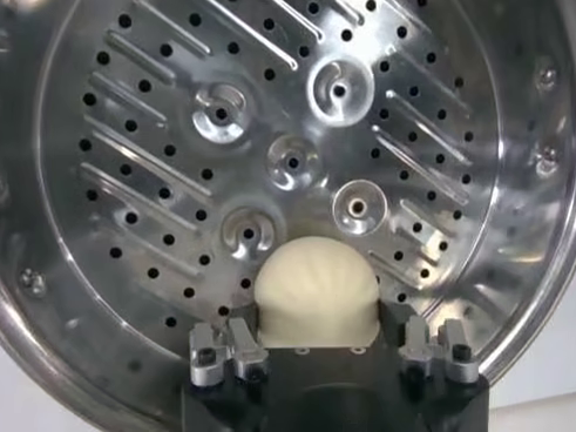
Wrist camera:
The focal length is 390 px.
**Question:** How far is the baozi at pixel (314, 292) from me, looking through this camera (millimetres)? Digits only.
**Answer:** 227

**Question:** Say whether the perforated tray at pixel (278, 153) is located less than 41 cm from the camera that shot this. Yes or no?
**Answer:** Yes.

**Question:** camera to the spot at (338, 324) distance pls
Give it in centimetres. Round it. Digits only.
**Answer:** 22

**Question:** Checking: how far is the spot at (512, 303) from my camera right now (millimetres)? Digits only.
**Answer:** 212

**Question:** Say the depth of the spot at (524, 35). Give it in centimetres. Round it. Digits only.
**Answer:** 21

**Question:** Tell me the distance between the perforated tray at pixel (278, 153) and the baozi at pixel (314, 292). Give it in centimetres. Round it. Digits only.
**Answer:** 9

